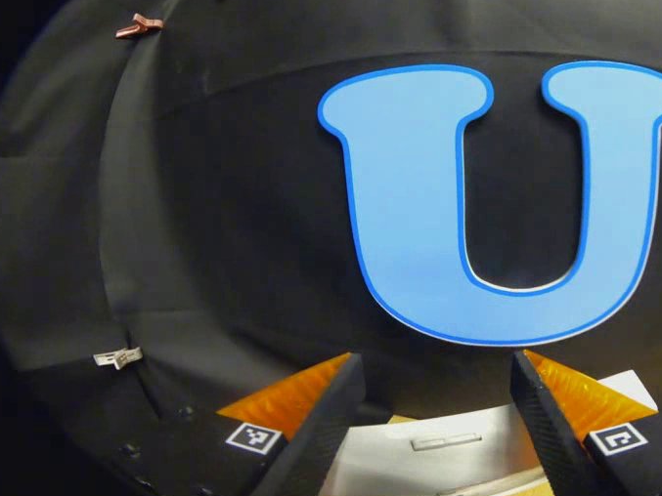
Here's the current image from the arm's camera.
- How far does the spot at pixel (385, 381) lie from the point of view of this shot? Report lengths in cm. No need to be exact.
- 40 cm
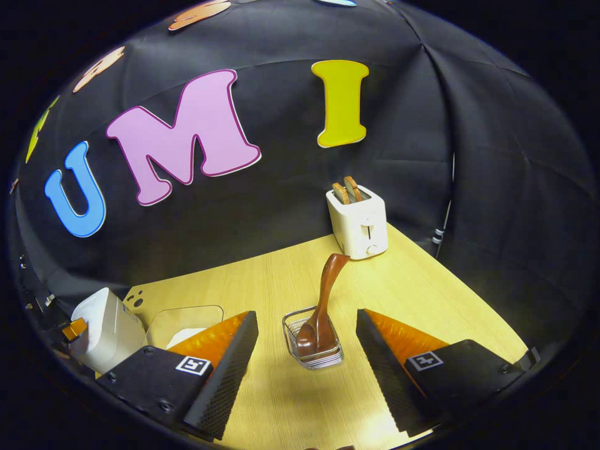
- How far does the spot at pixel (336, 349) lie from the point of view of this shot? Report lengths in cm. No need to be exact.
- 23 cm
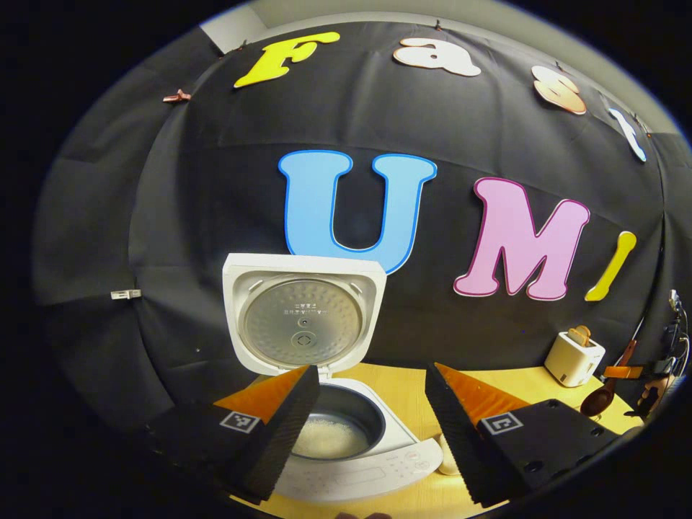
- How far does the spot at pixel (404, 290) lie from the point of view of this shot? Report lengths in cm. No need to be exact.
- 50 cm
